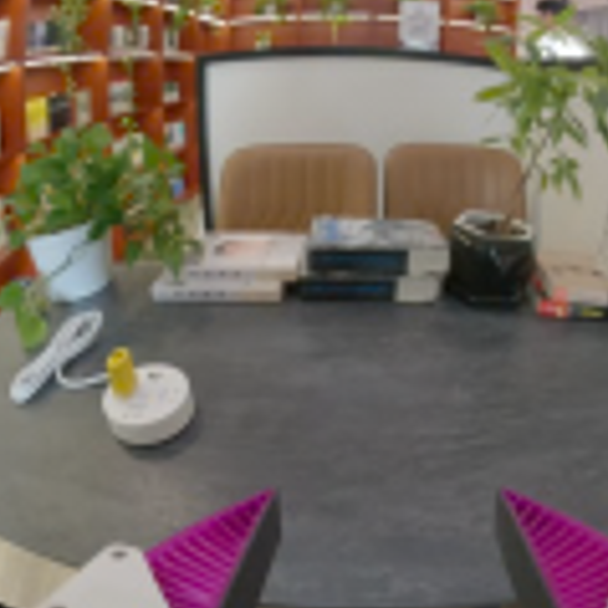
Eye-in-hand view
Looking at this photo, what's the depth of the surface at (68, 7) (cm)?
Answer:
166.4 centimeters
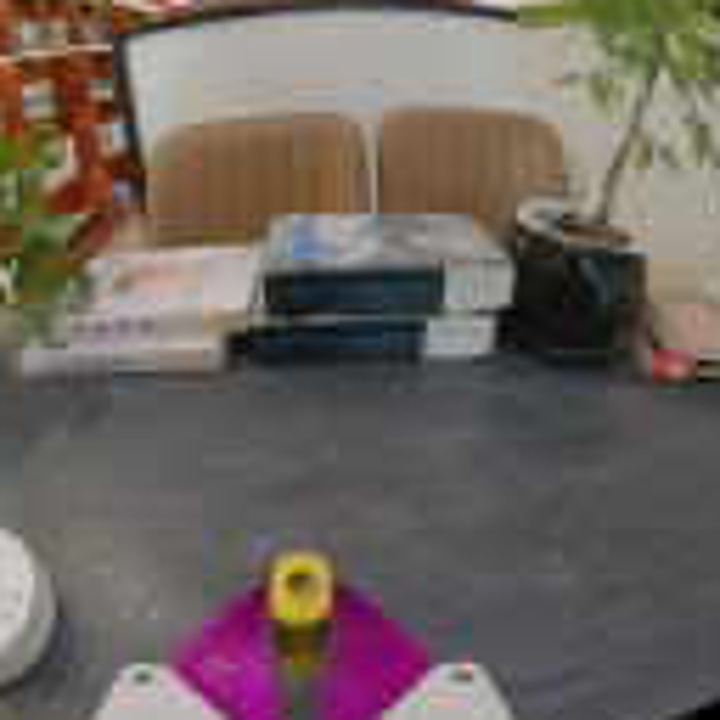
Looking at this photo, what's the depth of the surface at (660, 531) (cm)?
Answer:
26.7 centimeters
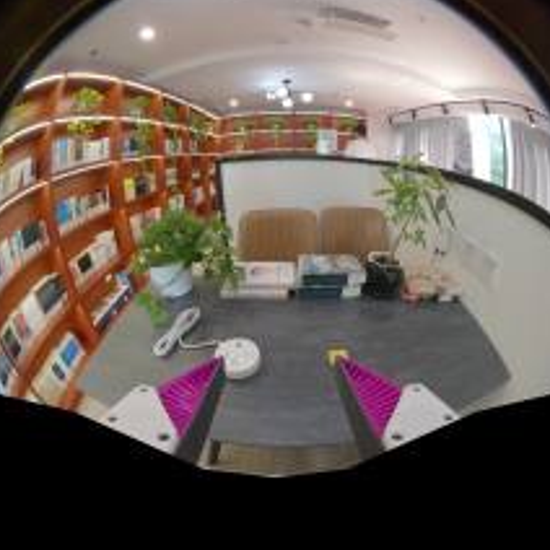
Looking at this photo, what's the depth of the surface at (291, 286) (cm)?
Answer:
69.4 centimeters
